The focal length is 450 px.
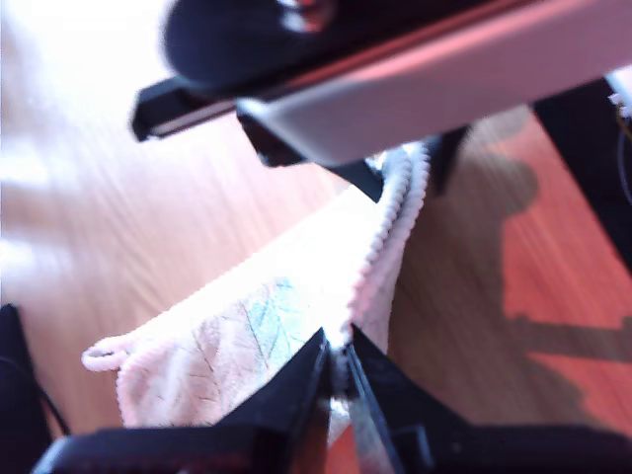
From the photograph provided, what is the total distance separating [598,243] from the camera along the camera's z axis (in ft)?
0.625

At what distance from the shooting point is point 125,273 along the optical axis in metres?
0.337

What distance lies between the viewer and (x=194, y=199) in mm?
302

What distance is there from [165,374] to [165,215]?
0.354 feet

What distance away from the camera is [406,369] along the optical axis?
231 mm

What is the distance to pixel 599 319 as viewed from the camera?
19.1 cm

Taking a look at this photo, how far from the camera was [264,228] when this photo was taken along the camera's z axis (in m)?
0.275

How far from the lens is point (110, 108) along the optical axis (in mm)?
340

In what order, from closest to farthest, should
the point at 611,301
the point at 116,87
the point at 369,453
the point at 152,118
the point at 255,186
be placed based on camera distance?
the point at 369,453 → the point at 152,118 → the point at 611,301 → the point at 255,186 → the point at 116,87

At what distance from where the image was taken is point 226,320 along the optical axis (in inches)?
10.77

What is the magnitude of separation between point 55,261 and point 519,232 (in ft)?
1.186

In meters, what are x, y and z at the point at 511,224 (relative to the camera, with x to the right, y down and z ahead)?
(0.087, -0.008, 0.206)

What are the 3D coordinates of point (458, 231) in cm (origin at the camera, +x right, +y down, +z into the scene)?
(6.6, -0.5, 21.7)

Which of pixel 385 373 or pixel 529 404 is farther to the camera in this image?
pixel 529 404

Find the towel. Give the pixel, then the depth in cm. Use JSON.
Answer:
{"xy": [258, 327], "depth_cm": 26.5}

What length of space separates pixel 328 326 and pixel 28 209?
1.258 ft

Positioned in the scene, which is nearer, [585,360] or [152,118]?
[152,118]

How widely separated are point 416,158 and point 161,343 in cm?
20.9
